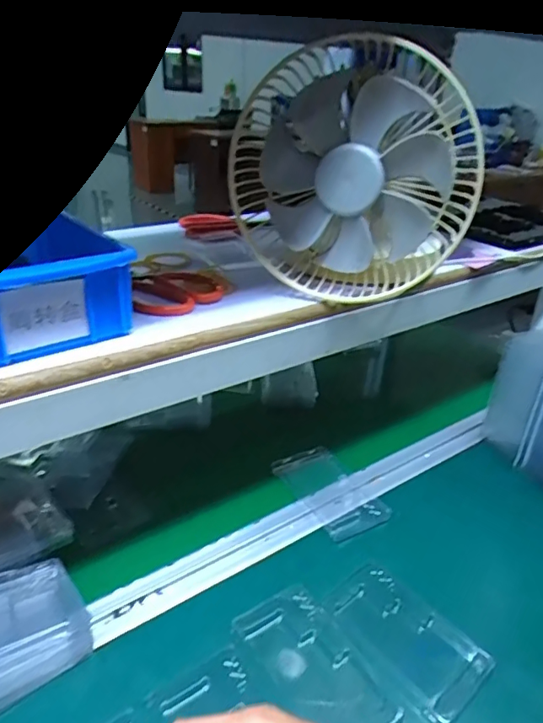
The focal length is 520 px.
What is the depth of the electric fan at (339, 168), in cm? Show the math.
Opposite edges: (354, 32), (354, 304)
True span ~ 23.0 cm
Apparent span = 304 - 32 = 272 px
Depth = focal length * true span / apparent span = 520 * 23.0 / 272 = 44.0 cm
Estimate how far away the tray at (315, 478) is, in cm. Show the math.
Opposite edges: (298, 453), (367, 530)
True span ~ 11.6 cm
Apparent span = sqrt((367 - 298)**2 + (530 - 453)**2) = 103 px
Depth = focal length * true span / apparent span = 520 * 11.6 / 103 = 58.6 cm
